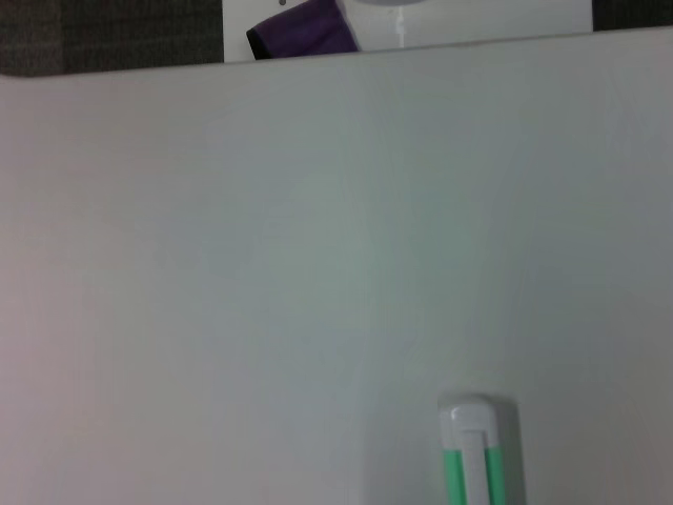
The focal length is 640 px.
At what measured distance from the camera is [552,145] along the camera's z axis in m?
0.19

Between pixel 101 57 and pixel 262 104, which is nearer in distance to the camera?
pixel 262 104

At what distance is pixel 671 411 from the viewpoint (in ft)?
0.60

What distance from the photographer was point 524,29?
688 mm

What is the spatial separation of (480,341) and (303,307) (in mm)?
54

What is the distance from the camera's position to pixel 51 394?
20.8cm

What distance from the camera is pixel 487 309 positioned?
190mm

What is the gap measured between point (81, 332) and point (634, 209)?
6.78 inches

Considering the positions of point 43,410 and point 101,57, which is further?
point 101,57

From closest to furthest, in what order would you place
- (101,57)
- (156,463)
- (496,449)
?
(496,449) < (156,463) < (101,57)

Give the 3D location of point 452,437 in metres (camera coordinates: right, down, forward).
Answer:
(0.035, 0.052, 0.183)

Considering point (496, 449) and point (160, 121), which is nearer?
point (496, 449)

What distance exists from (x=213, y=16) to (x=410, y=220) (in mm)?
938

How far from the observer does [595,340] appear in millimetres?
186

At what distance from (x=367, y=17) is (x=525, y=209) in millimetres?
581

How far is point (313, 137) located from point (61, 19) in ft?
3.42

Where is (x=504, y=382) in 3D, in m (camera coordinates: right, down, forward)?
(0.051, 0.037, 0.190)

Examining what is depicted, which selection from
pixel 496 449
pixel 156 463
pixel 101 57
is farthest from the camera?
pixel 101 57

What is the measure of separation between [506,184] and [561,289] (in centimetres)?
3.5

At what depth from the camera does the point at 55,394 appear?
0.21 metres

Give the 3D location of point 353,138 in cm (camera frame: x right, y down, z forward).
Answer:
(0.7, -3.6, 19.6)

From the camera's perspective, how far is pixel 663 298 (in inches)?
7.25

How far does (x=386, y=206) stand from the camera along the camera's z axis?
0.638 feet
